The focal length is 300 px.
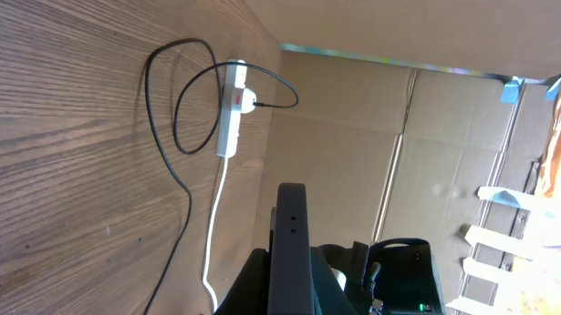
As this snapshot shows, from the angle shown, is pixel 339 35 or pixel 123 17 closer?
pixel 123 17

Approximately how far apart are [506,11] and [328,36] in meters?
0.395

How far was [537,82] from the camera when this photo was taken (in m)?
0.876

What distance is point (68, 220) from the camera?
30.1cm

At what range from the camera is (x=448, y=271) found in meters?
1.001

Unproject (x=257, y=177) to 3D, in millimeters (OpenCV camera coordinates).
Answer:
(-79, 71, 1027)

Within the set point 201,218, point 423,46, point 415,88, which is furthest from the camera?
point 415,88

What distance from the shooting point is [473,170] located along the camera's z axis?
3.088ft

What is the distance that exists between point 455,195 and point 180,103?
35.60 inches

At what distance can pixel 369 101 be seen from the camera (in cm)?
97.3

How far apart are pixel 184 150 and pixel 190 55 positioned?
15.7 centimetres

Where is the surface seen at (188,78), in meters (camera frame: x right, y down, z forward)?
(-0.148, -0.126, 0.474)

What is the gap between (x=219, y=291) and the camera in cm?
85.5

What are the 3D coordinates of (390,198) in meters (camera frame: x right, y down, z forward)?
(0.372, 0.140, 1.002)

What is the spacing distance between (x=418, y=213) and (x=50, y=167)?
3.295ft

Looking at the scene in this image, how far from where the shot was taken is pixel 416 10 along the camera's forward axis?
0.538 meters

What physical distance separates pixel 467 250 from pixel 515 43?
2.209 feet

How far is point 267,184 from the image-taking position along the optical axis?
3.547ft

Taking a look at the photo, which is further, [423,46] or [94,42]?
[423,46]

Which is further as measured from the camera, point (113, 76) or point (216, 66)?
point (216, 66)

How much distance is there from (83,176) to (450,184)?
1002 mm

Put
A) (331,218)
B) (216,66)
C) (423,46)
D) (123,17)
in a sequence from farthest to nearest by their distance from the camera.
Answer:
(331,218), (423,46), (216,66), (123,17)

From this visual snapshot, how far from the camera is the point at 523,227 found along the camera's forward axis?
3.075 ft
